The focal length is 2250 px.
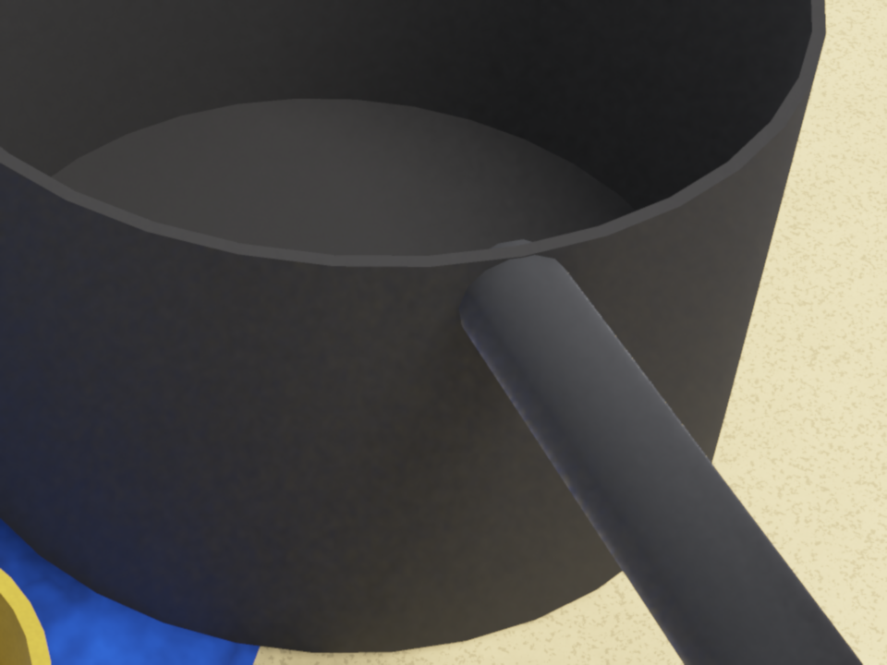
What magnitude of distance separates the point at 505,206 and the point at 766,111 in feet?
0.323

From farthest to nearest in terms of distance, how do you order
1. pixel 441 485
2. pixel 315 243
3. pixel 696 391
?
pixel 315 243 → pixel 696 391 → pixel 441 485

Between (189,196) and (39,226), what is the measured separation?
0.165 m

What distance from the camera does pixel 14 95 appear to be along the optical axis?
1.834 feet

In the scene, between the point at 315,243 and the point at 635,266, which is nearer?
the point at 635,266

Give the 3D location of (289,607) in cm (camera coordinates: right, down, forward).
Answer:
(-3.3, 5.8, 47.5)

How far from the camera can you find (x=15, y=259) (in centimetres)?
43.5

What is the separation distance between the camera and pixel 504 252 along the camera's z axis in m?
0.410

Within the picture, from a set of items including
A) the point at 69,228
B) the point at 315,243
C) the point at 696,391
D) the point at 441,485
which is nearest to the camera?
the point at 69,228

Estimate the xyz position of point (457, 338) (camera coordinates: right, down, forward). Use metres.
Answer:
(0.003, 0.001, 0.421)

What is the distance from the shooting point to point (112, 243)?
414 millimetres

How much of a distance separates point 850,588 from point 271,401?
0.510 ft

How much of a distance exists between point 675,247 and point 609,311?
0.70 inches

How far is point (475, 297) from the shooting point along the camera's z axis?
40.9cm

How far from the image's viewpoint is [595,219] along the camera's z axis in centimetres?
59.2

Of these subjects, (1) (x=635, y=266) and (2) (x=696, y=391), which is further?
(2) (x=696, y=391)

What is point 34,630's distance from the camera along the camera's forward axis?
36.9cm

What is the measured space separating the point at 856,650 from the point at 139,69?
24.1cm

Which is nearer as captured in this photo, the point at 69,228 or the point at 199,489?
the point at 69,228

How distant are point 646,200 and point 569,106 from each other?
0.033 metres

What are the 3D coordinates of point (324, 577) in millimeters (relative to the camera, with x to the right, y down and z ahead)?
(-25, 51, 467)

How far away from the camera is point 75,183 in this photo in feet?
1.926

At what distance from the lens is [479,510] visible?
0.460 metres
